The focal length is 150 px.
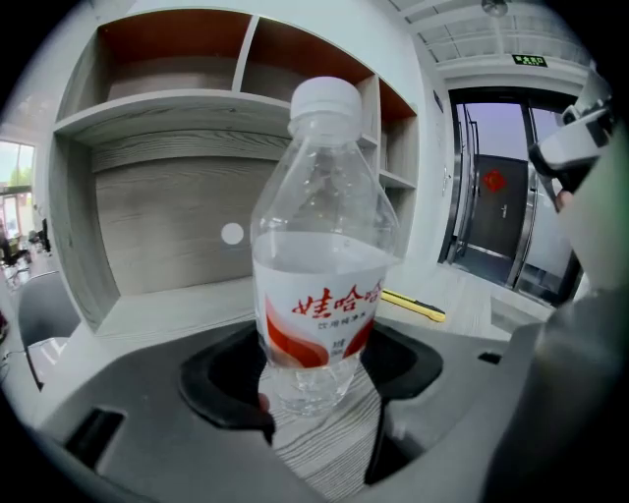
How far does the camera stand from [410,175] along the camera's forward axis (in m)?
0.444

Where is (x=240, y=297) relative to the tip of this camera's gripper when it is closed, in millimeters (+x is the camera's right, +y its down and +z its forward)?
(-160, 46, 172)

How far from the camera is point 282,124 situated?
0.727 ft

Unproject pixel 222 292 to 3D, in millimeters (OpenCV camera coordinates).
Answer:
(-199, 95, 289)

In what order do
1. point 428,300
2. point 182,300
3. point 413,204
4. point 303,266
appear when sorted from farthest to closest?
point 413,204 → point 428,300 → point 182,300 → point 303,266

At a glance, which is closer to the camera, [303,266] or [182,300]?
[303,266]

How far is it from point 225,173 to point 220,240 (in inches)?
5.70

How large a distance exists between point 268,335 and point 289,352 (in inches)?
0.47

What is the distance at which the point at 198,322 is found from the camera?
0.660ft

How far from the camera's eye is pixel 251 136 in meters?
0.247

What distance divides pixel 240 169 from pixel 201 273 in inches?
9.82

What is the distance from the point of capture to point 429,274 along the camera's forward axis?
41.1 cm

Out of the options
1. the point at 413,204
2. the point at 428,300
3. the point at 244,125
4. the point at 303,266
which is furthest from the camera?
the point at 413,204

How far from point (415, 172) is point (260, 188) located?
1.661 feet

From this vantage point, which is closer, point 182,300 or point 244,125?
point 244,125

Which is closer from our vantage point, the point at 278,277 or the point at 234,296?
the point at 278,277

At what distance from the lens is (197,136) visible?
19.4 centimetres

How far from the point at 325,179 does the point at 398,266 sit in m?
0.506

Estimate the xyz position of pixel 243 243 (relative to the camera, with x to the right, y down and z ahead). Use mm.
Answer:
(-166, -14, 330)

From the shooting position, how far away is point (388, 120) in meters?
0.426

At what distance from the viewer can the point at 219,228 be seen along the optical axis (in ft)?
0.956

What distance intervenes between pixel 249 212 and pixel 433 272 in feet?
1.942

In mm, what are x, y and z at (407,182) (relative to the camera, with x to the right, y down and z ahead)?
(296, -212, 399)

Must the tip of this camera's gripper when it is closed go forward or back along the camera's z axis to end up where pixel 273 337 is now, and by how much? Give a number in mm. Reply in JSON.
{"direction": "back", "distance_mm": 52}

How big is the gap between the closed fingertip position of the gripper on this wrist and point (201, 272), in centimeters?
32.3

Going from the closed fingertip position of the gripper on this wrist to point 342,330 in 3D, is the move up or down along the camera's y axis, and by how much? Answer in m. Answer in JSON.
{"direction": "up", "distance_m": 0.021}

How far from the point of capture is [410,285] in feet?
1.149
